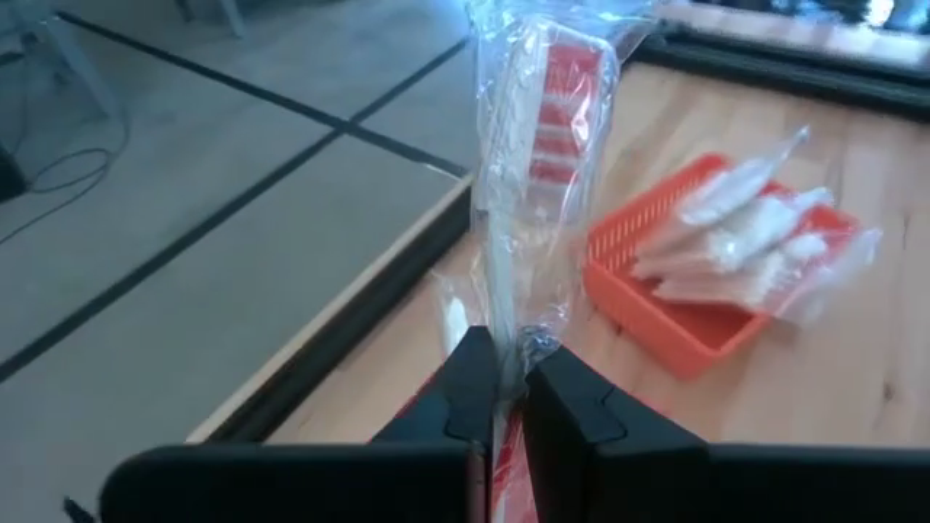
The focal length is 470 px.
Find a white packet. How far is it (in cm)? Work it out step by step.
Pixel: (734, 186)
Edge pixels: (713, 176), (735, 210)
Apparent size = √((735 − 713)² + (210 − 176)²) = 40 px
Real size ≈ 2.6 cm
Depth = focal length × real size ÷ apparent size = 470 × 2.6 ÷ 40 = 30.6 cm
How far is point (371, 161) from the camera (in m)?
2.015
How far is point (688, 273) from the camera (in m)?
0.310
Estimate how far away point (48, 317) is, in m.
1.580
